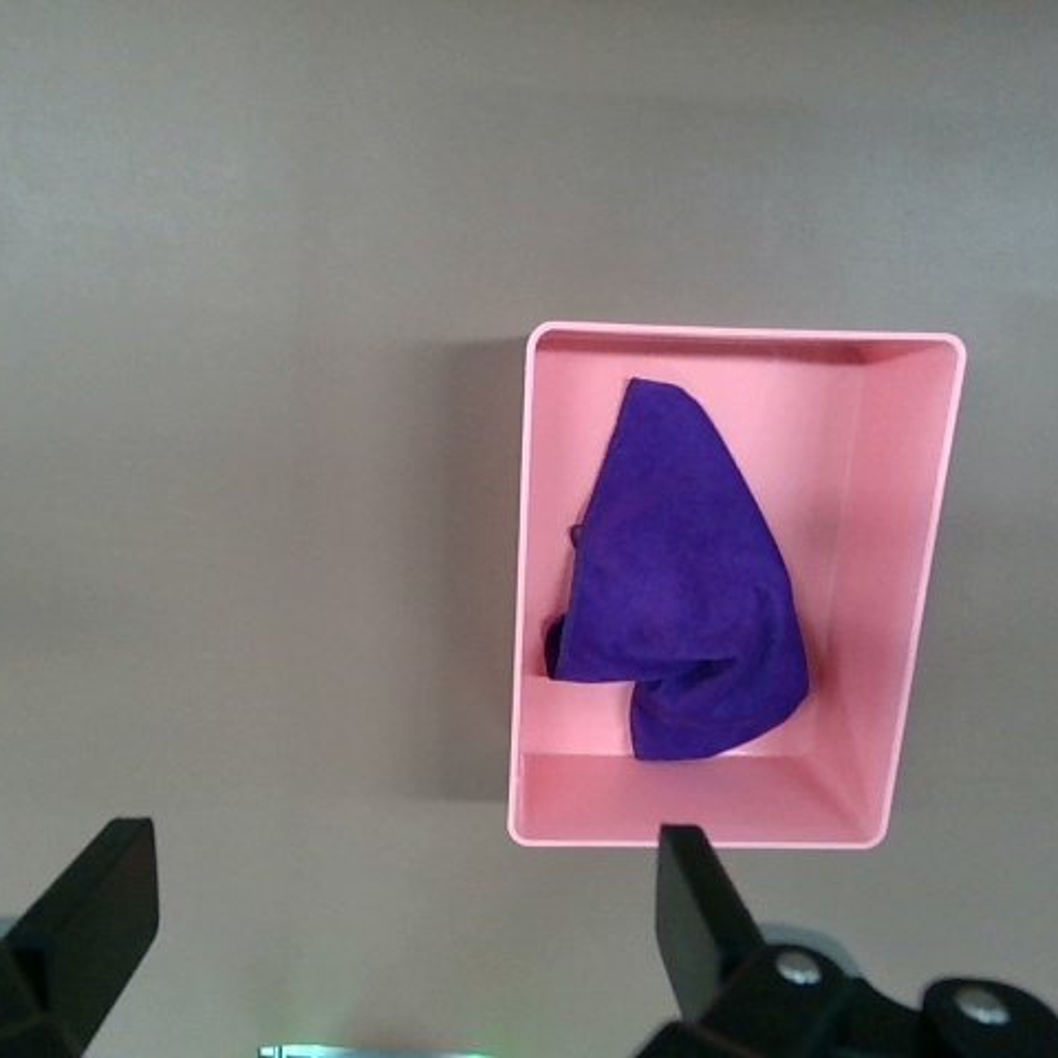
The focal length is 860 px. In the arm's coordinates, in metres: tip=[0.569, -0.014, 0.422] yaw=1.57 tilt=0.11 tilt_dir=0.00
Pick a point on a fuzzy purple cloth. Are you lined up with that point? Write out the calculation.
Fuzzy purple cloth: at (679, 611)
Going straight down, the gripper lands at: (449, 481)
Offset right in the image ≈ 0.148 m
Offset up in the image ≈ -0.080 m
Image right, in the arm's axes = (cos(yaw), sin(yaw)) = (cos(1.57), sin(1.57)) = (0.001, 1.000)
Image up, in the arm's axes = (-sin(yaw), cos(yaw)) = (-1.000, 0.001)
Move = offset right · image right + offset up · image up = 0.148 · (0.001, 1.000) + (-0.080) · (-1.000, 0.001) = (0.080, 0.148) m
Goal = tip + move = (0.569, -0.014) + (0.080, 0.148) = (0.649, 0.134) m
Distance to move = √(0.080² + 0.148²) = 0.168 m
Lined up (within 0.02 m)? 0.168 ≥ 0.02, so no
